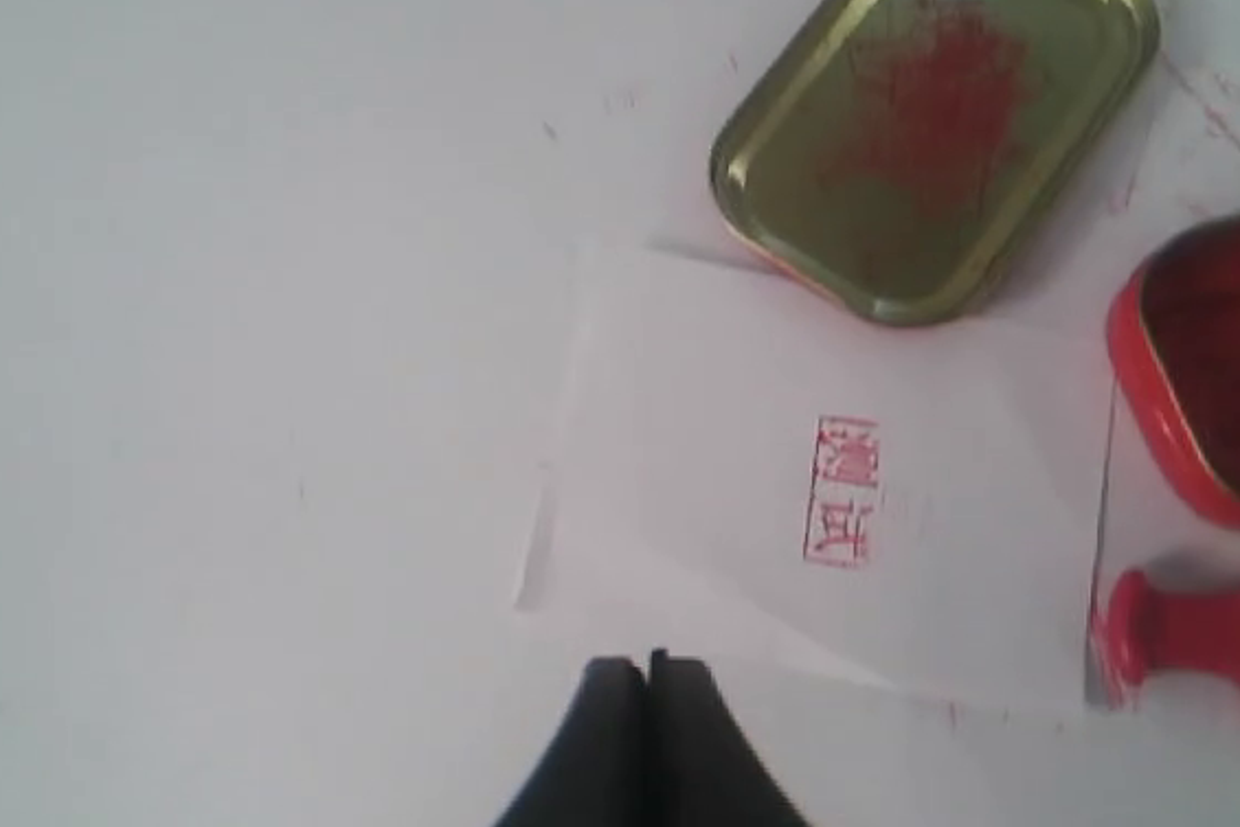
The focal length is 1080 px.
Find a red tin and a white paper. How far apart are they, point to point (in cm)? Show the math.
Red tin: at (1221, 332), depth: about 28.5 cm
White paper: at (709, 371), depth: about 29.2 cm
Gap in the image plane: about 13.3 cm
Depth gap = 29.2 - 28.5 = 0.7 cm
Total distance = sqrt(gap in the image plane^2 + depth gap^2) = sqrt(13.3^2 + 0.7^2) = 13.3 cm
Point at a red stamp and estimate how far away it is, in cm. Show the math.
Pixel: (841, 510)
Edge pixels: (834, 567), (853, 419)
Size in the image = sqrt((853 - 834)^2 + (567 - 419)^2) = 149 px
Physical size: about 4.0 cm
Distance = focal length * physical size / size in the image = 1080 * 4.0 / 149 = 29.0 cm
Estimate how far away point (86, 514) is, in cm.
28.3
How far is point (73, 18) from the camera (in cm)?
32.4
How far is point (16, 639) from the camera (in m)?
0.274
